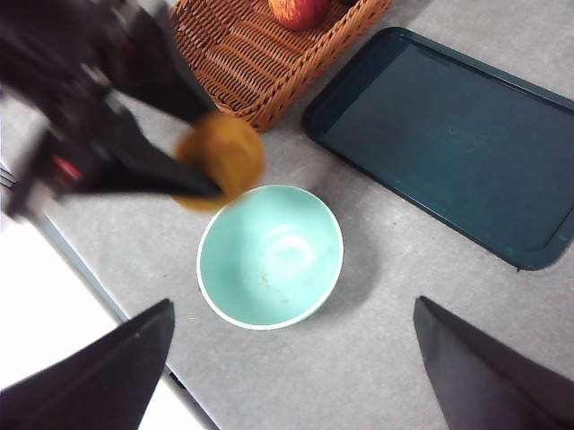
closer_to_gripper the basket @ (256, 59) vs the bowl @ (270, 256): the bowl
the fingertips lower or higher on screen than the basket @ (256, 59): lower
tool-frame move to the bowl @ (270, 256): 2.3 centimeters to the left, 10.2 centimeters down, 23.3 centimeters forward
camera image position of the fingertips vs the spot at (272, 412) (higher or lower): higher
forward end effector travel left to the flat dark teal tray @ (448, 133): 28.2 centimeters
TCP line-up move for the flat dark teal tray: 14.6 centimeters to the right, 0.3 centimeters up
